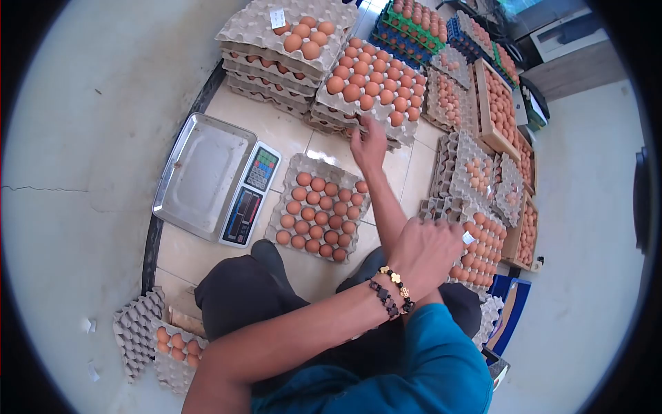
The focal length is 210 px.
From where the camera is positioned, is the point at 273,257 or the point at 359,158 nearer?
the point at 359,158

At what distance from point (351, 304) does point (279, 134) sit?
611mm

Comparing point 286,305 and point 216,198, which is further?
point 216,198

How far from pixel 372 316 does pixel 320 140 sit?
24.78 inches

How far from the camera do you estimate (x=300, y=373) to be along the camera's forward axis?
1.037ft

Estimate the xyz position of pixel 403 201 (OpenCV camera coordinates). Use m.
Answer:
(0.306, 0.005, 0.803)

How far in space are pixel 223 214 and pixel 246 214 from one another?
8.6 cm

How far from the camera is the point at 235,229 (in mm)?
580

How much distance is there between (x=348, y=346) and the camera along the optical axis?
45.6 centimetres

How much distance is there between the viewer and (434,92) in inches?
30.97

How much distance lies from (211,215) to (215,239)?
0.212ft

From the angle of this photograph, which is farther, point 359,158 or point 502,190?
point 502,190

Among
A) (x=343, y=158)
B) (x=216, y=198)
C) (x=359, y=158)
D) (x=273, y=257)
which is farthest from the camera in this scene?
(x=343, y=158)

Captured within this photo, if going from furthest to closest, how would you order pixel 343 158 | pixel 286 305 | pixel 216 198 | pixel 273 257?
pixel 343 158 → pixel 273 257 → pixel 216 198 → pixel 286 305

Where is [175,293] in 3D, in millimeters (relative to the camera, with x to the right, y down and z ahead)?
(-541, 331, 562)

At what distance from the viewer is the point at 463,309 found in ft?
0.999

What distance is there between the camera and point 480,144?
83.0 cm

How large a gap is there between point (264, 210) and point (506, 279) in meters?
1.223

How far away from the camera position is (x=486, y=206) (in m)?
0.740

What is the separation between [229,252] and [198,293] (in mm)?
404

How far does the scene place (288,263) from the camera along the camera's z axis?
643 millimetres

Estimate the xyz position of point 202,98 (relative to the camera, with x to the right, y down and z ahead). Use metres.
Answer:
(-0.406, -0.337, 0.551)

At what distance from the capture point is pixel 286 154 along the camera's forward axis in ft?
2.234
